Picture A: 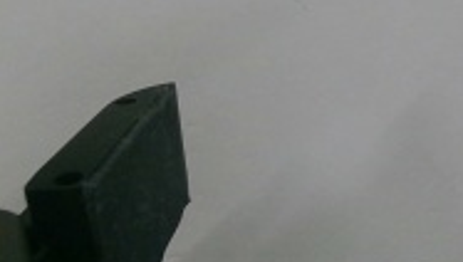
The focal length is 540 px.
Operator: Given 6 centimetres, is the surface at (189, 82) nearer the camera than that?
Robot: No
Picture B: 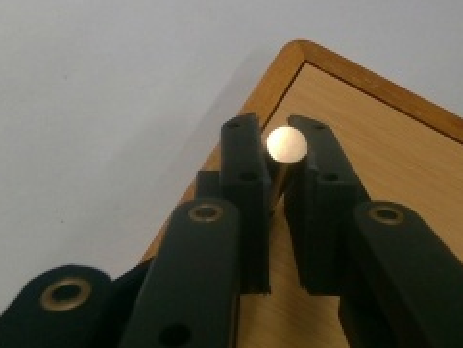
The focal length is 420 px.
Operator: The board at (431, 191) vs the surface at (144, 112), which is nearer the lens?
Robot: The board at (431, 191)
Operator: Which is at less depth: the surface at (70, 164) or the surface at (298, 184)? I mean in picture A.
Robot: The surface at (70, 164)
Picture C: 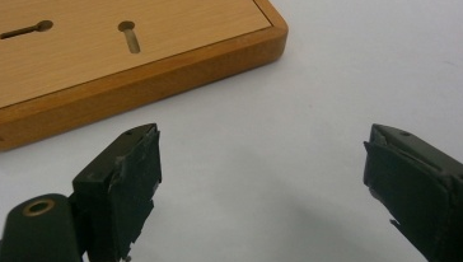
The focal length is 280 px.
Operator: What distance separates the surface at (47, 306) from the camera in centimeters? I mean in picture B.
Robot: 5.8 centimetres
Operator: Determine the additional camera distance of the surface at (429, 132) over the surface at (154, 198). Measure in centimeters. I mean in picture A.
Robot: 4.5 centimetres
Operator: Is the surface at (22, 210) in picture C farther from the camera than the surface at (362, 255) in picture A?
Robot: No
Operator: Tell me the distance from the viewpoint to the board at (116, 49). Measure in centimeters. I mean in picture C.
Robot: 15.1 centimetres
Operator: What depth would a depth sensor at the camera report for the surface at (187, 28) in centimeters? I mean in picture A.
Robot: 16.2 centimetres
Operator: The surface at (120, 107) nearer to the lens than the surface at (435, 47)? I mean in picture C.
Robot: Yes
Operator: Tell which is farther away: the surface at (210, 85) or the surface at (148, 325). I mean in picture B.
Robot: The surface at (210, 85)
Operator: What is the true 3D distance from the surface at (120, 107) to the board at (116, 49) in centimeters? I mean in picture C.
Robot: 3.2 centimetres
